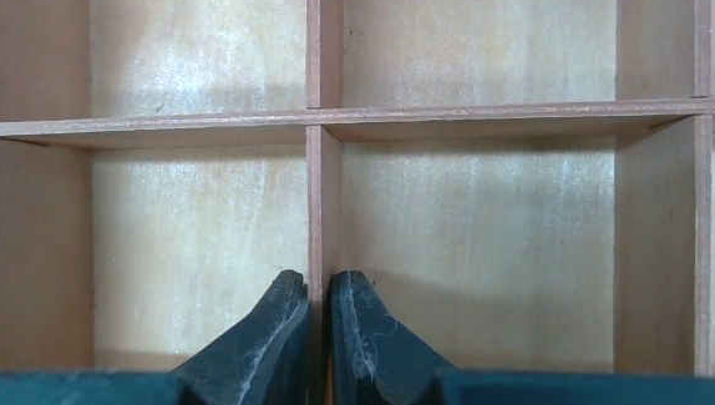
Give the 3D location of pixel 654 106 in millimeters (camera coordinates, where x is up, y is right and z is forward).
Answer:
(21, 66, 124)

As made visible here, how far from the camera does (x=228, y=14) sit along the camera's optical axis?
6.73 inches

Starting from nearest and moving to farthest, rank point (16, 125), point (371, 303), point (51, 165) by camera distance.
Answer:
point (371, 303), point (16, 125), point (51, 165)

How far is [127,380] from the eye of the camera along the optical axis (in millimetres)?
32

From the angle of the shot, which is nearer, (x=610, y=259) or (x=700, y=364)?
(x=700, y=364)

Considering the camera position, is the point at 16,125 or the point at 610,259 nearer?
the point at 16,125

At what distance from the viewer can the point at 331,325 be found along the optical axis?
0.12m

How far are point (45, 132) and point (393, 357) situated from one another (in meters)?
0.11

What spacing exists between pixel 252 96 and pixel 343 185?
0.04m

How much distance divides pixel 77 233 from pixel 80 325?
0.03 metres

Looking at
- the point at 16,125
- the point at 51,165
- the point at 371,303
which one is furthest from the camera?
the point at 51,165

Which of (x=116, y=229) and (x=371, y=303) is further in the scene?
(x=116, y=229)

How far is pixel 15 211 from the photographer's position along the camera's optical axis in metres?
0.14

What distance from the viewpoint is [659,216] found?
0.14 metres

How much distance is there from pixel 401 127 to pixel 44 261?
0.358ft

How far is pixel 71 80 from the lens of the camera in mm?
165

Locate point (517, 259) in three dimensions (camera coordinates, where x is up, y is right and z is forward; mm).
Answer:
(-17, 47, 162)

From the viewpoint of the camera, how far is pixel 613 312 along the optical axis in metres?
0.16

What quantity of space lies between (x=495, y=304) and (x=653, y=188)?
0.172 feet

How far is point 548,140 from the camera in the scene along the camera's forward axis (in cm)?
16.2

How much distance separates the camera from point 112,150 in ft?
0.56

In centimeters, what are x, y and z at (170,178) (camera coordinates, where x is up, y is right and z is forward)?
(0.8, -6.1, 17.2)

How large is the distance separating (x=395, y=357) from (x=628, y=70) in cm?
11.5
